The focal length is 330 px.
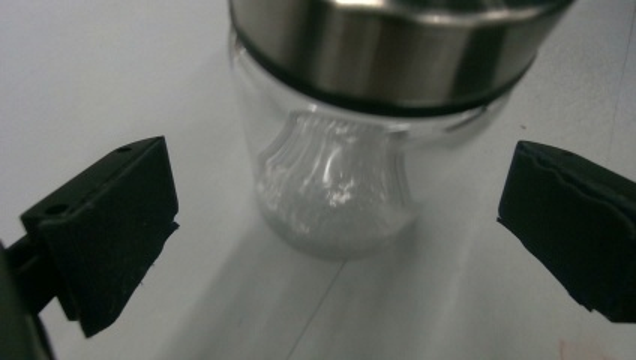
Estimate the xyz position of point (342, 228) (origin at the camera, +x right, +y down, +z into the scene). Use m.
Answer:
(0.011, 0.021, 0.142)

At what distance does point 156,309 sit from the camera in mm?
121

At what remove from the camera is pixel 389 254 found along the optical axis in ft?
0.454

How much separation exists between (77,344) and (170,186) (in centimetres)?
8.0

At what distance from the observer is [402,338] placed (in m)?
0.122

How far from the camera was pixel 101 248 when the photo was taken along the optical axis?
0.202 ft

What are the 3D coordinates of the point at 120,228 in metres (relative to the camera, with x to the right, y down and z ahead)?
(-0.040, 0.010, 0.066)

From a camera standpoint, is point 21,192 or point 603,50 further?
point 603,50

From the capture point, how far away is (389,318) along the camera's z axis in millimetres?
125

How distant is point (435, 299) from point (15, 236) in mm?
172

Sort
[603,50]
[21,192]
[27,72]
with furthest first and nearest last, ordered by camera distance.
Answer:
[603,50] > [27,72] > [21,192]

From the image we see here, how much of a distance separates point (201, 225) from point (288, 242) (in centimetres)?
3.8

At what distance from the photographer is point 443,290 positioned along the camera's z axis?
0.433 ft

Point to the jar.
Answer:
[338,186]

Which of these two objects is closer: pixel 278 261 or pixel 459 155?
pixel 278 261

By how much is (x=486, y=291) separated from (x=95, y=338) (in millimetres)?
150

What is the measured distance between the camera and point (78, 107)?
0.549 feet

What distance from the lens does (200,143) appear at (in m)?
0.161
